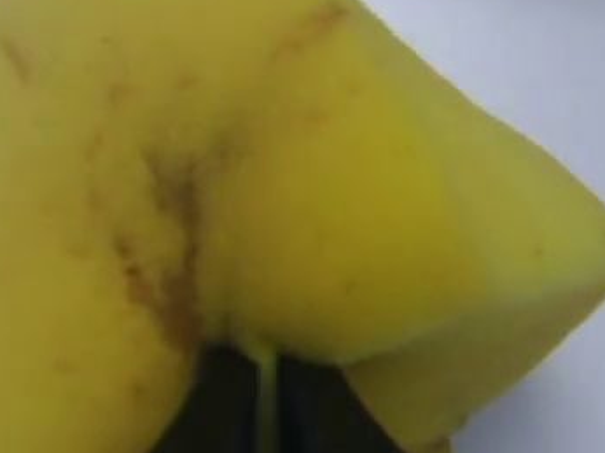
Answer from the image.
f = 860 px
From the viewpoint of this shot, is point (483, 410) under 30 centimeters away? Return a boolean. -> true
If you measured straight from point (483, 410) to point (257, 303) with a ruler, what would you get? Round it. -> roughly 7 centimeters
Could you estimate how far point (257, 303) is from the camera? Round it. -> roughly 12 centimeters
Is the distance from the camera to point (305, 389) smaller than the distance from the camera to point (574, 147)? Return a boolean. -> true
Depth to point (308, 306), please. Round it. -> roughly 12 centimeters
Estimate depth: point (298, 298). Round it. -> roughly 12 centimeters
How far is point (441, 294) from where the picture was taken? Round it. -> roughly 12 centimeters
